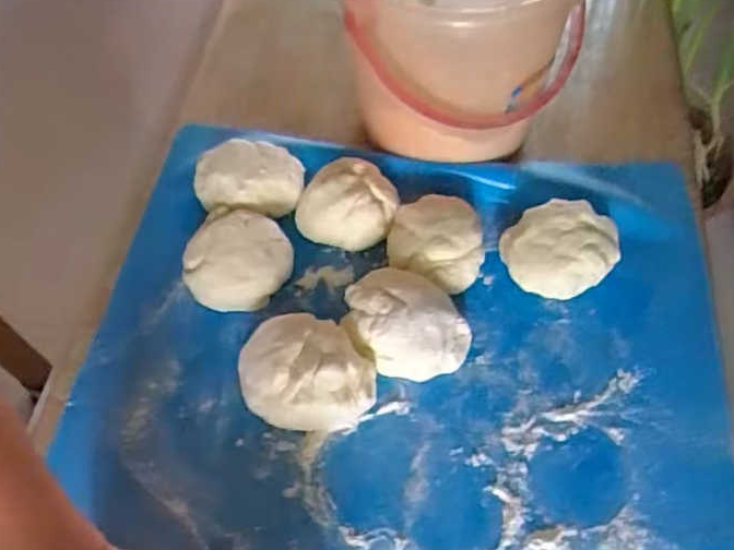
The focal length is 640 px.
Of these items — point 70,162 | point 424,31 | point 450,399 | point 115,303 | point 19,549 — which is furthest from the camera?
point 70,162

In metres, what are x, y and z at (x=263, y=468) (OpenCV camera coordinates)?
(-0.075, 0.141, 0.469)

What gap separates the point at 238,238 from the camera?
513 millimetres

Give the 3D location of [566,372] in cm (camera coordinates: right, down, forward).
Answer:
(15.5, 7.6, 49.6)

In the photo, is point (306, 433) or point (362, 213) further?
point (362, 213)

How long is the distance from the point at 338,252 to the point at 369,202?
0.182 ft

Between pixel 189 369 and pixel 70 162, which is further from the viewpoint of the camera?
pixel 70 162

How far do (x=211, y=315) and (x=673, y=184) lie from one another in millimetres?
423

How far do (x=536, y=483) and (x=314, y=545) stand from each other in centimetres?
16.1

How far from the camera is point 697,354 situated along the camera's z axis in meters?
0.490

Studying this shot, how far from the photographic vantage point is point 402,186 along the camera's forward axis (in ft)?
1.893

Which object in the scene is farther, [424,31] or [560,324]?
[560,324]

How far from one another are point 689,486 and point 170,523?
1.182ft

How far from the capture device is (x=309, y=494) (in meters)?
0.456

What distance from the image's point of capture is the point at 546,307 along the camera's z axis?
0.523m

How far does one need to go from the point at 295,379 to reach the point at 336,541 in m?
0.114

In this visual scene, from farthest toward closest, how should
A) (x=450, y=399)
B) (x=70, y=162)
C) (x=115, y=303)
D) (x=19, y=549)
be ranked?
(x=70, y=162)
(x=115, y=303)
(x=450, y=399)
(x=19, y=549)

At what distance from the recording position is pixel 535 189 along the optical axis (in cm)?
57.0

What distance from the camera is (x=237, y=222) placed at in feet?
1.731

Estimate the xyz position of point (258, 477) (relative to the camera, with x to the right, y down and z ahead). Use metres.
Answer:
(-0.078, 0.146, 0.466)

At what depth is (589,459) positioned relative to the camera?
0.460 metres

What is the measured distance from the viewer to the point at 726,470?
17.32 inches

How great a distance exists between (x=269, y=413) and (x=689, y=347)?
1.070ft
